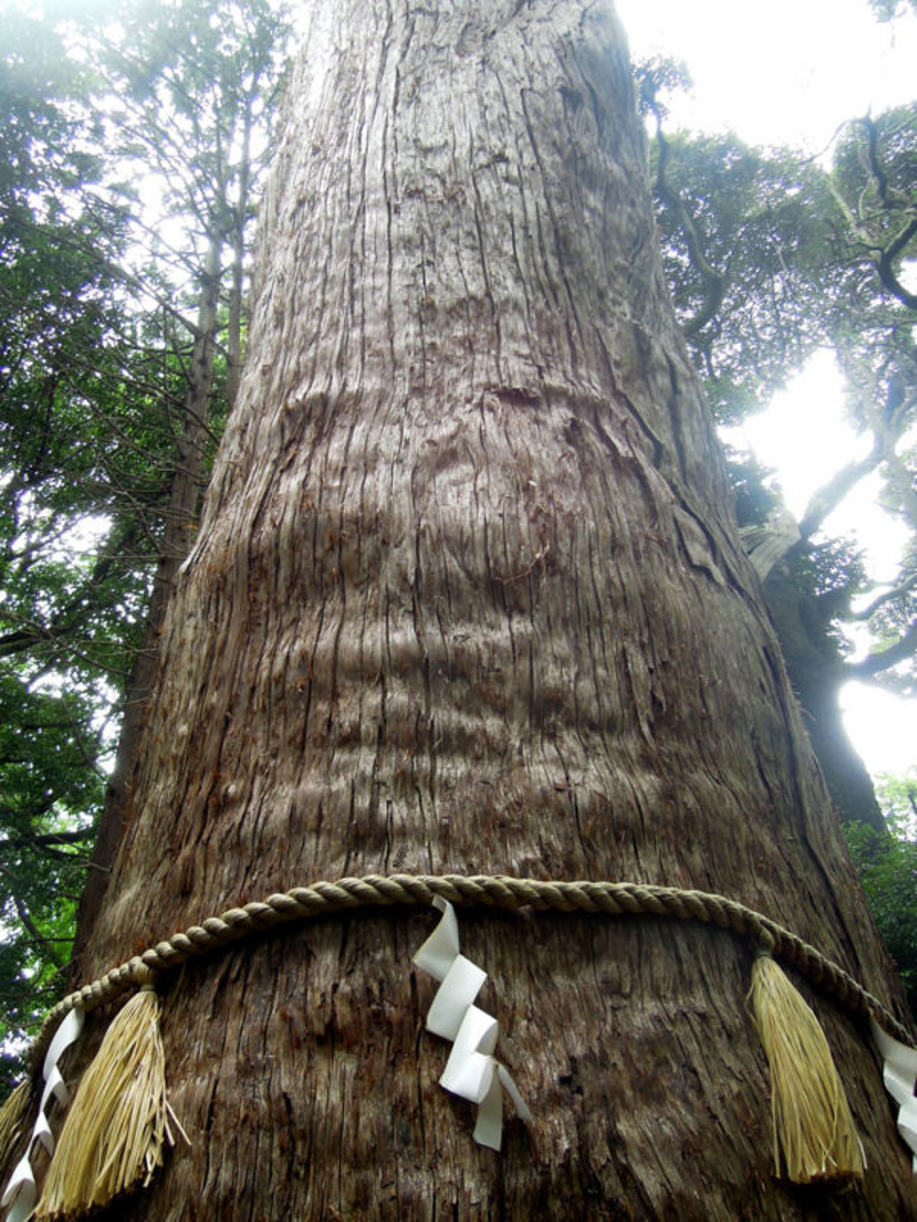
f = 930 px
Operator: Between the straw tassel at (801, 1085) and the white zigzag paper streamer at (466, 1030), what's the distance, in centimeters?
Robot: Approx. 55.2 centimeters
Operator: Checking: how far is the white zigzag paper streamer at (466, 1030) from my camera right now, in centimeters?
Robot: Approx. 137.7 centimeters
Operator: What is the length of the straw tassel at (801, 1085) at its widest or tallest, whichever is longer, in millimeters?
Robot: Approx. 367 millimeters
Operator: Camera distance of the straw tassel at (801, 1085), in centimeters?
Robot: Approx. 146.4 centimeters
